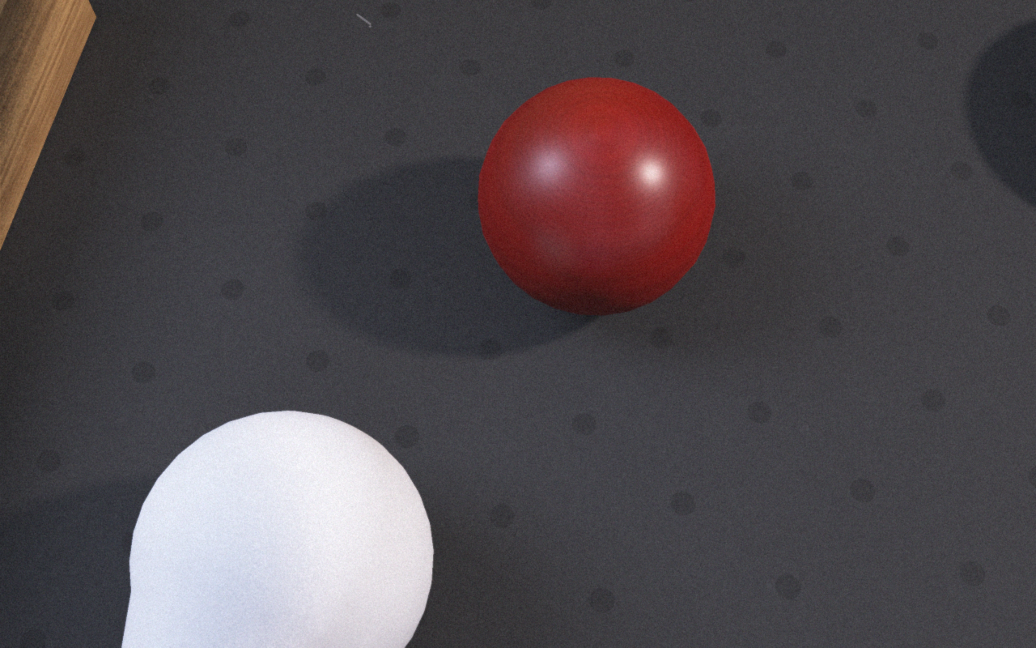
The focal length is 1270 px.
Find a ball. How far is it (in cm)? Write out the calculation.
Position in the image: (596, 196)
Edge pixels: (510, 278), (682, 115)
Size in the image = √((682 − 510)² + (278 − 115)²) = 237 px
Actual size ≈ 4.1 cm
Depth = focal length × actual size / size in the image = 1270 × 4.1 / 237 = 22.0 cm
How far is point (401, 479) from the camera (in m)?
0.20
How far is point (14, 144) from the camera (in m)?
0.25
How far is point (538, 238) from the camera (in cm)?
21.5
